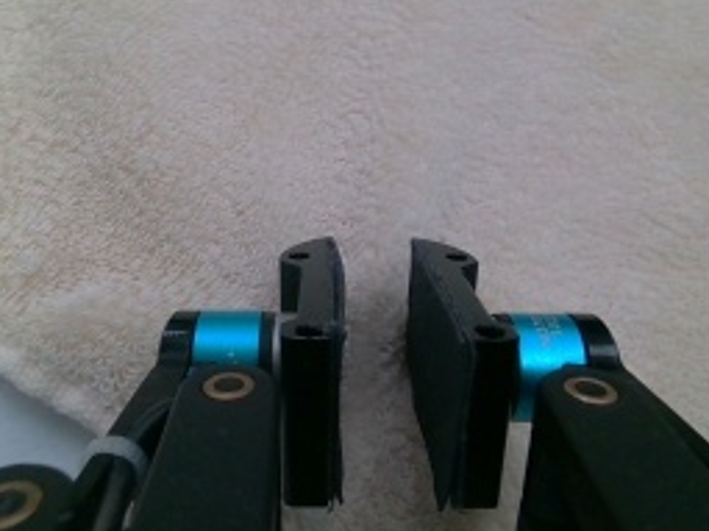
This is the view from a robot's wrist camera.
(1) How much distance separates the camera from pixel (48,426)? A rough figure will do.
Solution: It's roughly 4 inches from the lens.
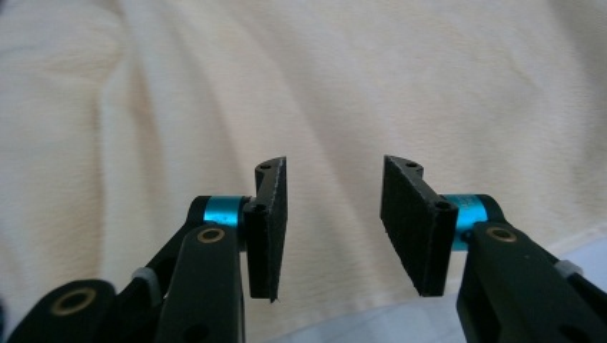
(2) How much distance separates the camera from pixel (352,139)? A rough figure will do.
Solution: It's roughly 8 inches from the lens.
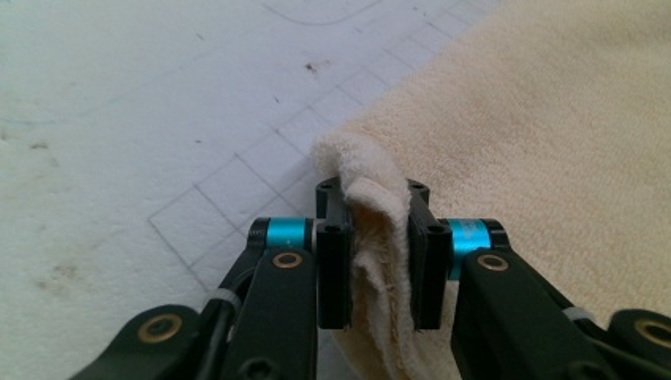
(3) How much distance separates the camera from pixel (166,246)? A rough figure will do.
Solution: It's roughly 4 inches from the lens.
